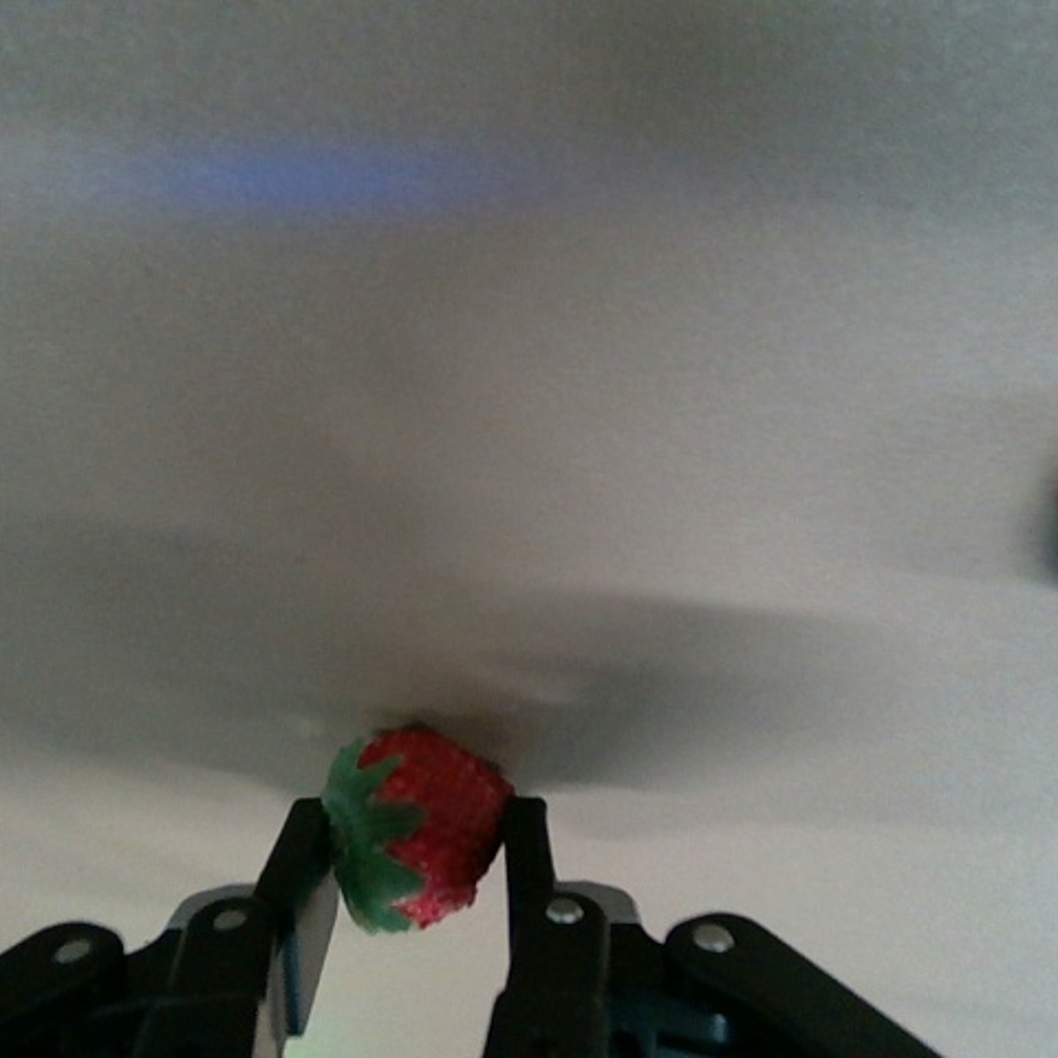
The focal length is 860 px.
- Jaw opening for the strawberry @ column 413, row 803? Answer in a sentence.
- The estimated width of the strawberry @ column 413, row 803 is 2.9 cm.
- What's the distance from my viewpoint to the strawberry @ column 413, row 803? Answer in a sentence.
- The camera sees the strawberry @ column 413, row 803 at a depth of 13.9 cm.
